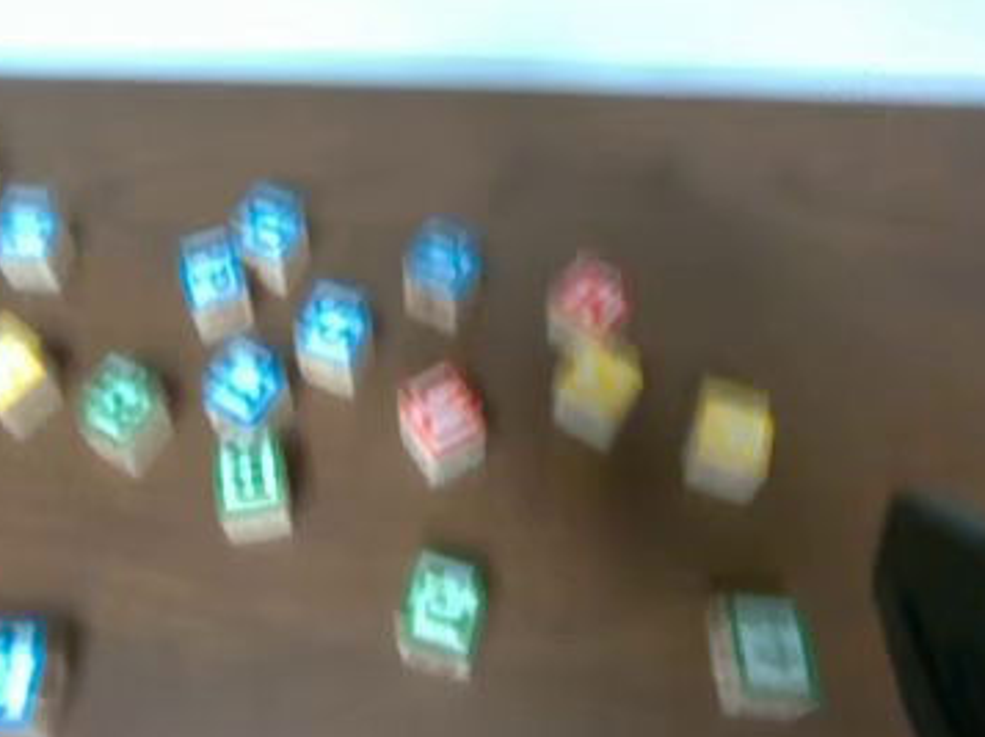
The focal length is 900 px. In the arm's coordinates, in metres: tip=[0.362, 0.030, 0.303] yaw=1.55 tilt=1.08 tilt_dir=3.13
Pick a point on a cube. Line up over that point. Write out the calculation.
Cube: pixel (440, 622)
Where the gripper would land: below the picture
Error right in the picture: about 0.012 m
Error up in the picture: about 0.074 m
Picture right, in the arm's axes = (cos(yaw), sin(yaw)) = (cos(1.55), sin(1.55)) = (0.021, 1.000)
Picture up, in the arm's axes = (-sin(yaw), cos(yaw)) = (-1.000, 0.021)
Move = error right * picture right + error up * picture up = 0.012 * (0.021, 1.000) + 0.074 * (-1.000, 0.021) = (-0.074, 0.014) m
Goal = tip + move = (0.362, 0.030) + (-0.074, 0.014) = (0.288, 0.044) m
Distance to move = sqrt((-0.074)^2 + 0.014^2) = 0.075 m
Already lined up (within 0.02 m)? 0.075 >= 0.02, so no
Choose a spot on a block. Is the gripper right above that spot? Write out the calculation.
Block: pixel (760, 636)
Where the gripper would land: below the picture
Error right in the picture: about 0.140 m
Error up in the picture: about 0.069 m
Picture right, in the arm's axes = (cos(yaw), sin(yaw)) = (cos(1.55), sin(1.55)) = (0.021, 1.000)
Picture up, in the arm's axes = (-sin(yaw), cos(yaw)) = (-1.000, 0.021)
Move = error right * picture right + error up * picture up = 0.140 * (0.021, 1.000) + 0.069 * (-1.000, 0.021) = (-0.066, 0.141) m
Goal = tip + move = (0.362, 0.030) + (-0.066, 0.141) = (0.296, 0.171) m
Distance to move = sqrt((-0.066)^2 + 0.141^2) = 0.156 m
Lined up (within 0.02 m)? 0.156 >= 0.02, so no
